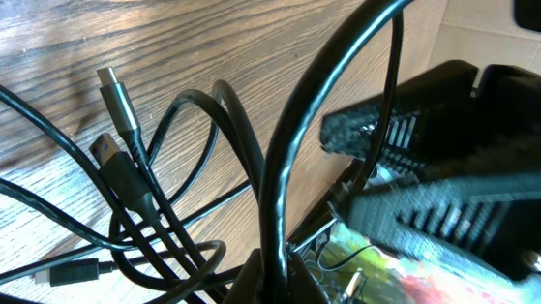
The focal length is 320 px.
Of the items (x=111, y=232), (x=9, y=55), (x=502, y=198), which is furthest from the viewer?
(x=111, y=232)

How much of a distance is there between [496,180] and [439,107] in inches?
2.75

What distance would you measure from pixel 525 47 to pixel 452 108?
799 millimetres

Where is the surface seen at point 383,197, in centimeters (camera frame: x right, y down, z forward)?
(3.7, 1.5, 10.2)

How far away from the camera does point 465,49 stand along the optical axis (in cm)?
79.2

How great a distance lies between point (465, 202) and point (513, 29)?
858 millimetres

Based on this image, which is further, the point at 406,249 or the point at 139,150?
the point at 139,150

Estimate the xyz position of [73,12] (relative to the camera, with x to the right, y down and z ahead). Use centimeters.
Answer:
(-8.4, -6.0, 13.5)

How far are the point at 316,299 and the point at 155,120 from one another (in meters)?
0.16

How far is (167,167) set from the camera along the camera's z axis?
0.21 metres

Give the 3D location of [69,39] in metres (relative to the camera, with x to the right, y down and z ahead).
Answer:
(-0.087, -0.049, 0.138)

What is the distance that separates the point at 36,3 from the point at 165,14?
0.06 m

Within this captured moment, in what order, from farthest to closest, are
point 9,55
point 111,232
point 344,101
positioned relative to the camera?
point 344,101 → point 111,232 → point 9,55

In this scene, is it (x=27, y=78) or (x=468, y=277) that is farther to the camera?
(x=27, y=78)

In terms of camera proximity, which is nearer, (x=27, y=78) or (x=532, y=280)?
(x=532, y=280)

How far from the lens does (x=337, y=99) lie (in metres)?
0.42

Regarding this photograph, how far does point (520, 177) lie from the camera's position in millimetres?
89

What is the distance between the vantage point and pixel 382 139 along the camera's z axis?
0.15 meters

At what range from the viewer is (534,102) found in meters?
0.12

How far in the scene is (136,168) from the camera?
145 mm

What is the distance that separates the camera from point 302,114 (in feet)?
0.21

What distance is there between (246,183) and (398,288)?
1399 millimetres

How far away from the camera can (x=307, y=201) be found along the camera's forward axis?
18.65 inches
